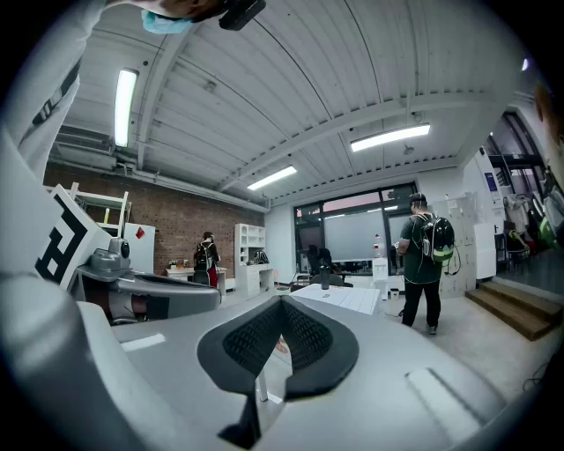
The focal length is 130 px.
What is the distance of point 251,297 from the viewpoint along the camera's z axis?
303.5 centimetres

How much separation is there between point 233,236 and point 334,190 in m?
3.030

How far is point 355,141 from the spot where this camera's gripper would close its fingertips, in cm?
212.6

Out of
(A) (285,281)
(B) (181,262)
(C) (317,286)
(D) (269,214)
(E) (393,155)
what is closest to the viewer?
(C) (317,286)

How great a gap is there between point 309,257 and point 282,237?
1.399m

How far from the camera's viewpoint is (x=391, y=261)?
2.553 metres

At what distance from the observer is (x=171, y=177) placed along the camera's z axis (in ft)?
8.425

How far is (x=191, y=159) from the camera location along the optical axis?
2149 mm

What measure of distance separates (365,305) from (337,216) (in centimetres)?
320.6

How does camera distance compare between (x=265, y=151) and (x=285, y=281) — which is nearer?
(x=265, y=151)

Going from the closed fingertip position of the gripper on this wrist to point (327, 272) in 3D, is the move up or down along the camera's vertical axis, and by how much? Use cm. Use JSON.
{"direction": "down", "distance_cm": 30.3}

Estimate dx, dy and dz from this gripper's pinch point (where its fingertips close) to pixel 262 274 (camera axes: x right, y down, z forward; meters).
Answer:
(-0.622, 1.340, 3.860)

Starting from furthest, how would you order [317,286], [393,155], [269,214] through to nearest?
[269,214]
[393,155]
[317,286]

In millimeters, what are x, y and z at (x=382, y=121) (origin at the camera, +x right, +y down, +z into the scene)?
(1498, -1606, 1384)

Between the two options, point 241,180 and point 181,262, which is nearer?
point 181,262

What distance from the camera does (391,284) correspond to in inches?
88.83

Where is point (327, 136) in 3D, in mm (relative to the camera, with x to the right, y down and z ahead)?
(634, -1322, 1611)

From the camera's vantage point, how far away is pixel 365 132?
1.658 meters

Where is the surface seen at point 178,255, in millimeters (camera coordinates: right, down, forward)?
(-2290, 585, 2471)

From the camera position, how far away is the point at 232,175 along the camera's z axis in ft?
9.208

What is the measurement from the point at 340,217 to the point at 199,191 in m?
3.626

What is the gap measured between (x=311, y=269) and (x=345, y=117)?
290.0cm

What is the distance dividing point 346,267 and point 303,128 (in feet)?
10.798

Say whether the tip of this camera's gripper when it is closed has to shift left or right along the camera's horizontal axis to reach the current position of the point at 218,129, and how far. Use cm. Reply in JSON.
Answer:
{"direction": "left", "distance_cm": 94.7}

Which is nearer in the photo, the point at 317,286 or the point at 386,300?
the point at 317,286

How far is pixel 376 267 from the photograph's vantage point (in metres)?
2.288

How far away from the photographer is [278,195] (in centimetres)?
416.5
